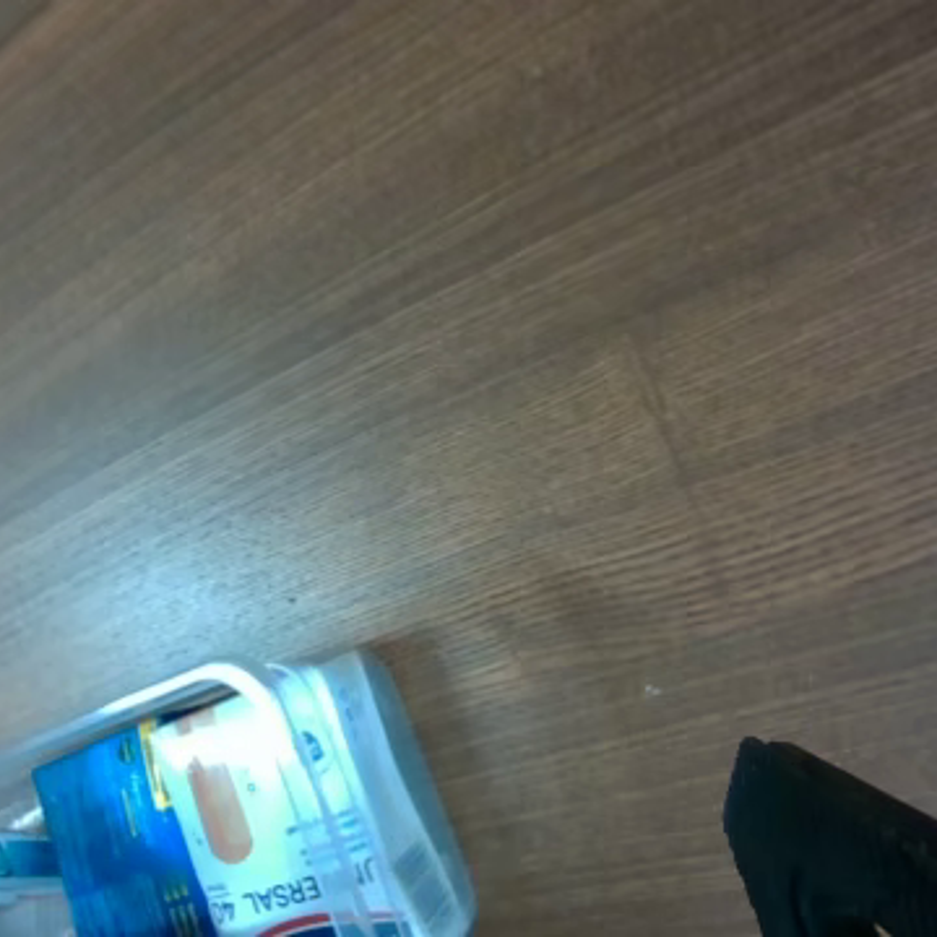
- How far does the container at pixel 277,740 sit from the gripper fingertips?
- The fingertips are 20.6 centimetres from the container at pixel 277,740.
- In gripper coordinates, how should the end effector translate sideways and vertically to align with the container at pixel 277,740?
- In the gripper's own frame, pointing the fingers straight at the container at pixel 277,740 calls for a shift of 2.5 centimetres to the left and 13.6 centimetres down.
